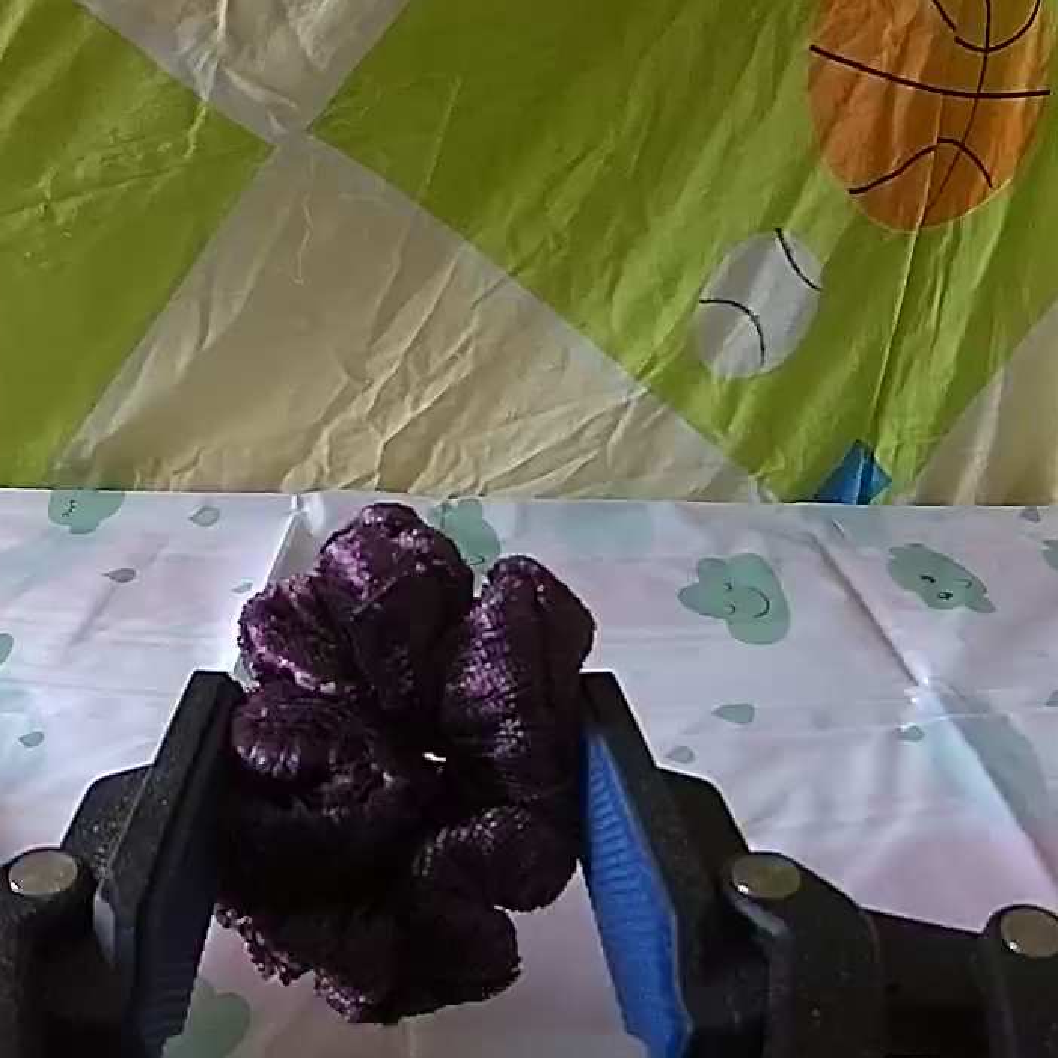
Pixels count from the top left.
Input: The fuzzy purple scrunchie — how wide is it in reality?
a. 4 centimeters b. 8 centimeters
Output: a.
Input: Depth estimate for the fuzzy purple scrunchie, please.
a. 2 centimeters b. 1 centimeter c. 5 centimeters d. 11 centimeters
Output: d.
